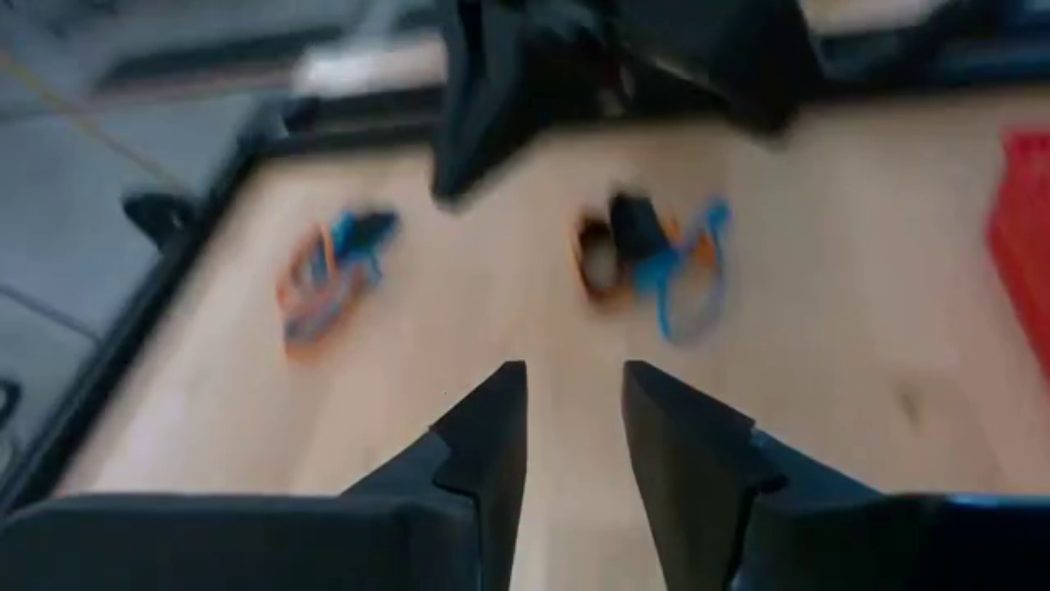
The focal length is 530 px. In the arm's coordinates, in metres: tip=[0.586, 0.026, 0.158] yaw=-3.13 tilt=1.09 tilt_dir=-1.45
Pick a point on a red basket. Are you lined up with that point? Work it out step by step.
Red basket: pixel (1019, 229)
Going straight down, the gripper lands at: (630, 582)
Offset right in the picture ≈ 0.202 m
Offset up in the picture ≈ 0.133 m
Picture right, in the arm's axes = (cos(yaw), sin(yaw)) = (cos(-3.13), sin(-3.13)) = (-1.000, -0.012)
Picture up, in the arm's axes = (-sin(yaw), cos(yaw)) = (0.012, -1.000)
Move = offset right * picture right + offset up * picture up = 0.202 * (-1.000, -0.012) + 0.133 * (0.012, -1.000) = (-0.200, -0.135) m
New position = tip + move = (0.586, 0.026) + (-0.200, -0.135) = (0.386, -0.109) m
Length of the move = sqrt((-0.200)^2 + (-0.135)^2) = 0.241 m
Lined up (within 0.02 m)? 0.241 >= 0.02, so no
